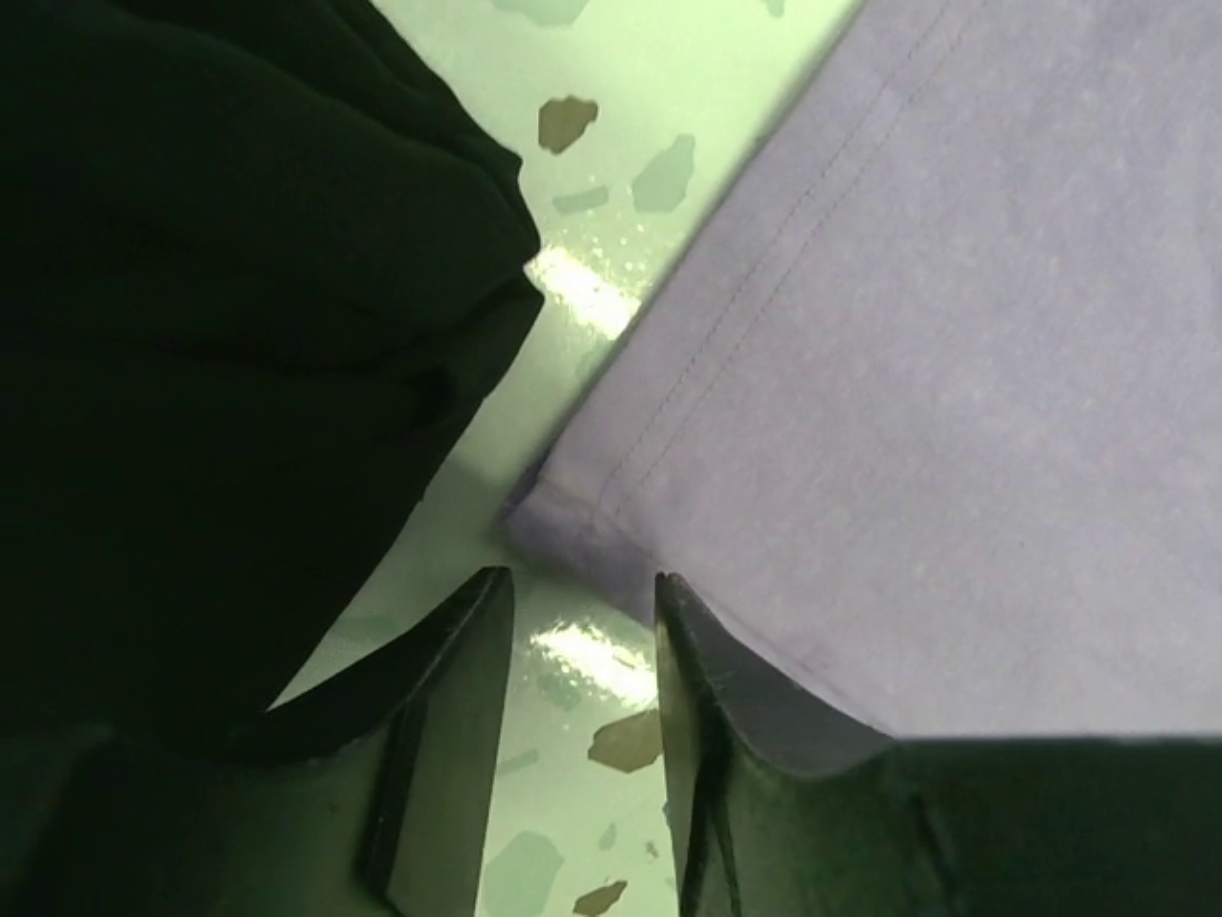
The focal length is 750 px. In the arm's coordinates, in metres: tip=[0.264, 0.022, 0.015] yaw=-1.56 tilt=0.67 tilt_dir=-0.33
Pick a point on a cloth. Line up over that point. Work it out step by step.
Cloth: at (909, 411)
Where the gripper would land: (574, 575)
Error right in the picture ≈ 0.078 m
Error up in the picture ≈ 0.032 m
Picture right, in the arm's axes = (cos(yaw), sin(yaw)) = (cos(-1.56), sin(-1.56)) = (0.011, -1.000)
Picture up, in the arm's axes = (-sin(yaw), cos(yaw)) = (1.000, 0.011)
Move = error right × picture right + error up × picture up = 0.078 × (0.011, -1.000) + 0.032 × (1.000, 0.011) = (0.033, -0.078) m
Target = tip + move = (0.264, 0.022) + (0.033, -0.078) = (0.297, -0.056) m
Length of the move = √(0.033² + (-0.078)²) = 0.085 m
Lined up before the move (within 0.02 m)? 0.085 ≥ 0.02, so no
